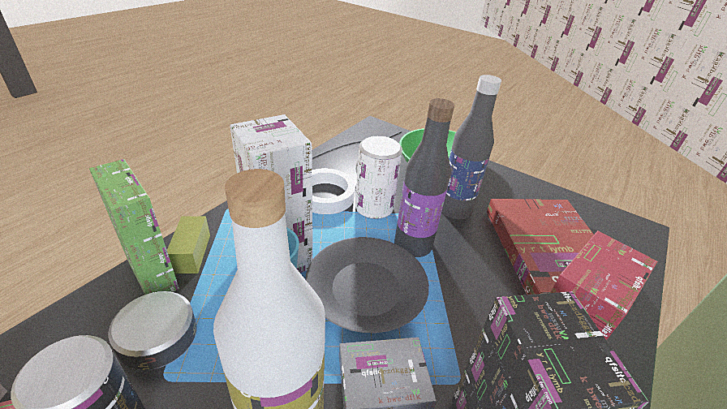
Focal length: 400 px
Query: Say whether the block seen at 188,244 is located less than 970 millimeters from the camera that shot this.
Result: Yes.
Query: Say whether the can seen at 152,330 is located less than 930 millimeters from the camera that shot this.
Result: Yes.
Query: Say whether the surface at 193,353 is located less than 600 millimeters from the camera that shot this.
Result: Yes.
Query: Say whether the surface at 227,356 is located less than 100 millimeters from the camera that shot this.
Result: No.
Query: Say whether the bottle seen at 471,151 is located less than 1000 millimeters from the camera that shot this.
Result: Yes.
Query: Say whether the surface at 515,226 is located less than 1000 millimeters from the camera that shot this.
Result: Yes.
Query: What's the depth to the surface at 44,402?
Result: 287 millimeters.
